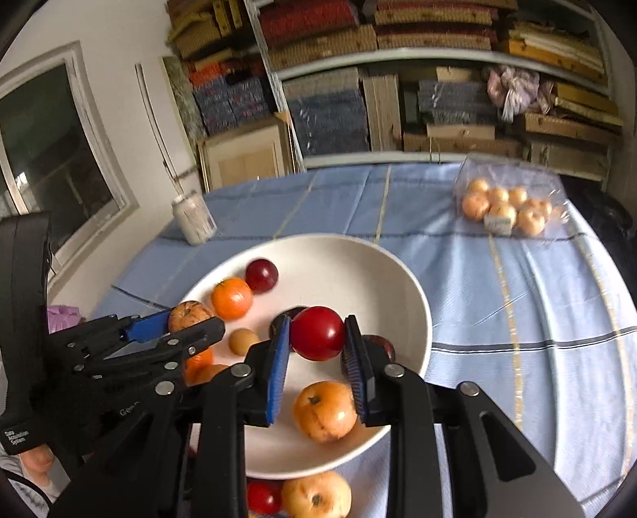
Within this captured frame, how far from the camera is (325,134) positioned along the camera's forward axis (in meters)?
1.208

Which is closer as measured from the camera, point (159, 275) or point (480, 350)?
point (480, 350)

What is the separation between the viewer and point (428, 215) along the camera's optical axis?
0.340 metres

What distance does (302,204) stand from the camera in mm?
453

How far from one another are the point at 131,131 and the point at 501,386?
5.466 feet

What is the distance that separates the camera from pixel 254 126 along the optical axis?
1.214 m

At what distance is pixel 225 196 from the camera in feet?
1.961

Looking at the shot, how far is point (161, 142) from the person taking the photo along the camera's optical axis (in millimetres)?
1161

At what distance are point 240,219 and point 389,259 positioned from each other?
0.329m

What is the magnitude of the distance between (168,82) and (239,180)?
0.850m

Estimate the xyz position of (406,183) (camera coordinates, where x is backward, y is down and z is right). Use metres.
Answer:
(-0.424, -0.138, 0.161)

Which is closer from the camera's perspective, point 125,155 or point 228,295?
point 228,295

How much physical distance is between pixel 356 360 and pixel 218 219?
0.485m

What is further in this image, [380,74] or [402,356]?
[380,74]

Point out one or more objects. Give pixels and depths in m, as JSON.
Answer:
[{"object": "red fruit", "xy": [317, 333], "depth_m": 0.112}]

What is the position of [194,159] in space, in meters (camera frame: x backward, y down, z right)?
(-1.408, -0.649, -0.807)

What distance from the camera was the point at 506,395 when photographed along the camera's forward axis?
13.7cm

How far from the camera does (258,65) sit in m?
1.159
